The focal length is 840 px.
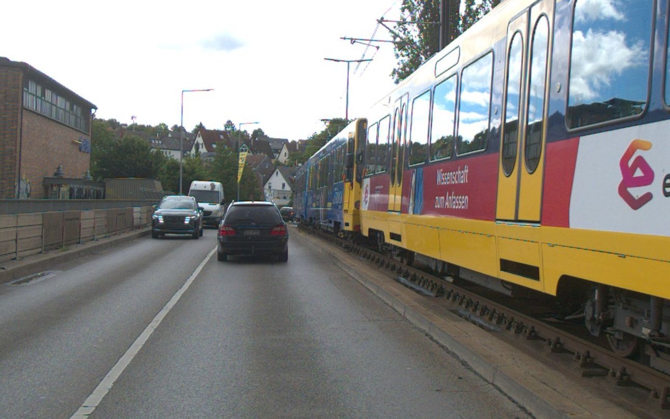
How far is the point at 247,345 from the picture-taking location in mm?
9023

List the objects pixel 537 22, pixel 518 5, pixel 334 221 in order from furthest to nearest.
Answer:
pixel 334 221, pixel 518 5, pixel 537 22

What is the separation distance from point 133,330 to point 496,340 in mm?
4240

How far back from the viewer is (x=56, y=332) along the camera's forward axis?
9.60 meters

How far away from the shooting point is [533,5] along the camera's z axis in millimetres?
8478

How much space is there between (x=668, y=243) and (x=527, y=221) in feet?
9.29

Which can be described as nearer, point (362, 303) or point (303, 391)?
point (303, 391)

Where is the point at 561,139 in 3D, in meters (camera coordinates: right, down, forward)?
(1.97, -0.58, 7.45)

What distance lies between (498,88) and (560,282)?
7.48ft

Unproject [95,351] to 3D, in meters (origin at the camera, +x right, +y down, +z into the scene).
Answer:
(-2.47, 1.40, 8.56)

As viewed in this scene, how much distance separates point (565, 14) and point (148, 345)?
5230mm

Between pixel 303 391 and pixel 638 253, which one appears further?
pixel 303 391

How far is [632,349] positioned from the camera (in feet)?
23.0

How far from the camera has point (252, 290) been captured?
1456 centimetres

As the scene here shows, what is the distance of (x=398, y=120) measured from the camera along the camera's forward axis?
1599 cm

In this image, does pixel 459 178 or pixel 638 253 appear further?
pixel 459 178

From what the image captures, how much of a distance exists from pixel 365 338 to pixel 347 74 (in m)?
43.7

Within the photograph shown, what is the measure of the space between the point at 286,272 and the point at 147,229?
19.0 meters

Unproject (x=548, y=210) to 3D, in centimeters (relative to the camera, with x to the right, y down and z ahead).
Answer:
(191, 1, 767)

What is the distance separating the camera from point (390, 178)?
1665cm

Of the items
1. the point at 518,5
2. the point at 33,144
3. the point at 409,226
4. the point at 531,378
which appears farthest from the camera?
the point at 33,144

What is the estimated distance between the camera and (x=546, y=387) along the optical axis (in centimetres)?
651

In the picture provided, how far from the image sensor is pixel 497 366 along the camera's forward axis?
738 centimetres
